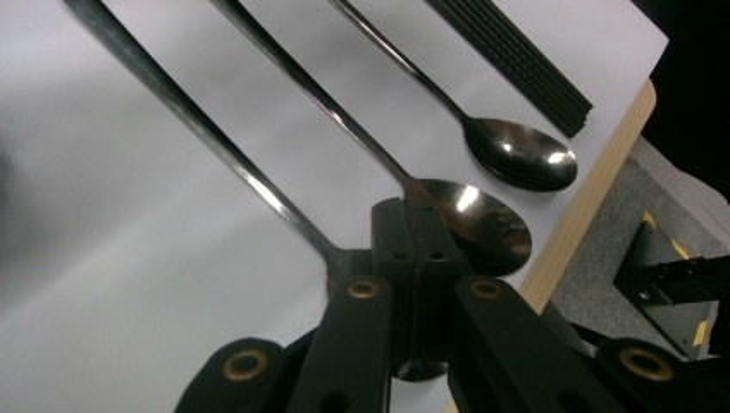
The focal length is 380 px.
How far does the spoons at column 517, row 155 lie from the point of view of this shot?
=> 163 mm
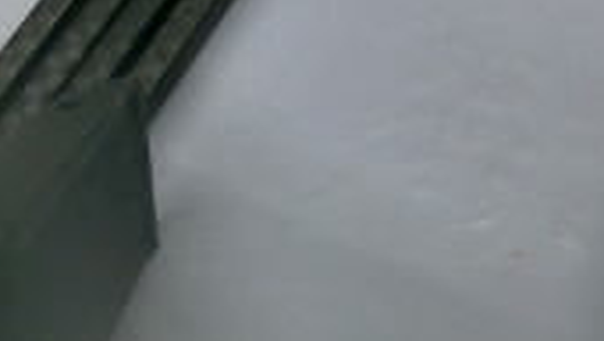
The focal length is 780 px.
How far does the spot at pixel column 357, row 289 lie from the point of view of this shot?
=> 101 mm
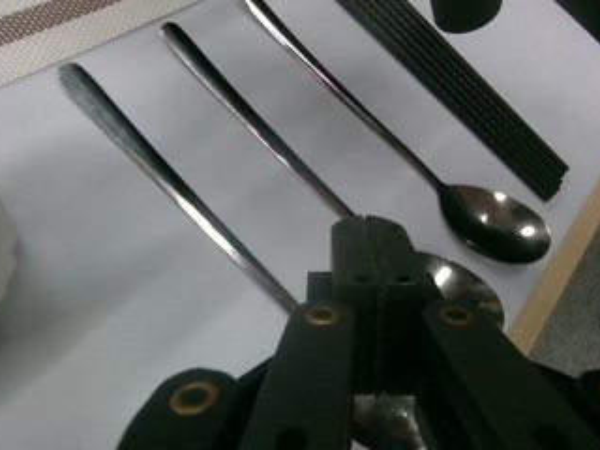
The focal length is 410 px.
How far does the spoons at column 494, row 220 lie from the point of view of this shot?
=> 176 mm
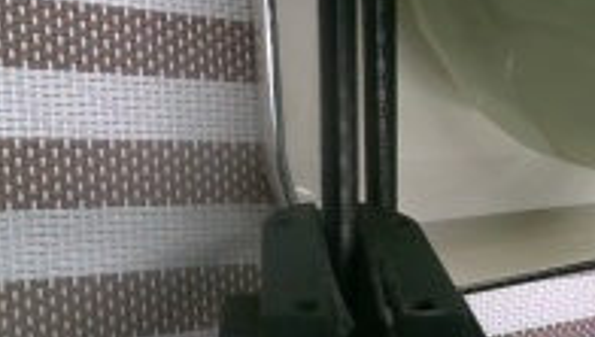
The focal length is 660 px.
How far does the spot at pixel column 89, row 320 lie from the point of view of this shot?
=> 107 mm
